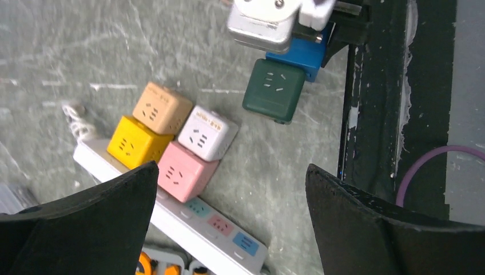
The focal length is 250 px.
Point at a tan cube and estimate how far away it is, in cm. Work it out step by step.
Position in the image: (162, 107)
Opposite edges: (151, 129), (172, 90)
Size in pixels = sqrt((172 - 151)**2 + (129 - 90)**2) = 44 px
Physical size ~ 6.1 cm
Distance from the camera = focal length * physical size / size in pixels = 250 * 6.1 / 44 = 34.7 cm
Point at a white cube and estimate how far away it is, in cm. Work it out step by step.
Position in the image: (207, 132)
Opposite edges: (185, 122), (228, 146)
Size in pixels = sqrt((228 - 185)**2 + (146 - 122)**2) = 49 px
Physical size ~ 6.7 cm
Distance from the camera = focal length * physical size / size in pixels = 250 * 6.7 / 49 = 34.2 cm
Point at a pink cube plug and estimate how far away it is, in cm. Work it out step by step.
Position in the image: (186, 172)
Opposite edges: (172, 195), (194, 153)
Size in pixels = sqrt((194 - 172)**2 + (195 - 153)**2) = 47 px
Physical size ~ 6.2 cm
Distance from the camera = focal length * physical size / size in pixels = 250 * 6.2 / 47 = 33.0 cm
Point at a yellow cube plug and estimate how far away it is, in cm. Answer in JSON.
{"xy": [136, 142], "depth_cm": 33.9}
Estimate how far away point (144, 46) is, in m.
0.422
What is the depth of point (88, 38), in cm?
45.0
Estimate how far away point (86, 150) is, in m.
0.339
